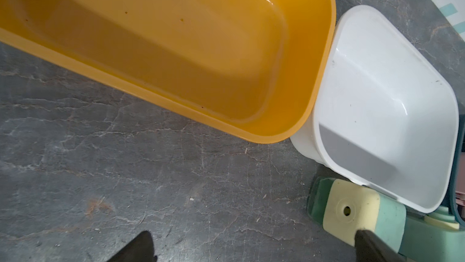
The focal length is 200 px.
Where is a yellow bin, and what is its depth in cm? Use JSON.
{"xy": [204, 32], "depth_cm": 19.7}
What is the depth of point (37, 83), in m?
0.149
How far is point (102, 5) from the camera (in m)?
0.163
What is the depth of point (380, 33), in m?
0.225
